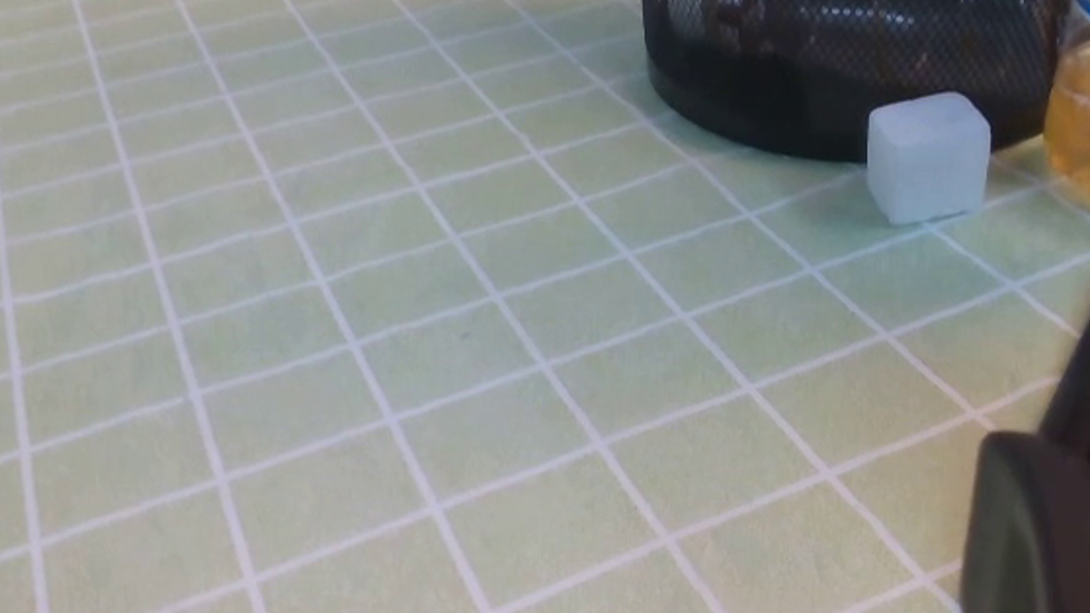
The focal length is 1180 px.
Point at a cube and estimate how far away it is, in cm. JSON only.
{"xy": [928, 157], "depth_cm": 37.9}
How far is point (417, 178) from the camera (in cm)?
44.2
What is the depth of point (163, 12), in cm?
58.0
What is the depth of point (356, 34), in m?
0.548
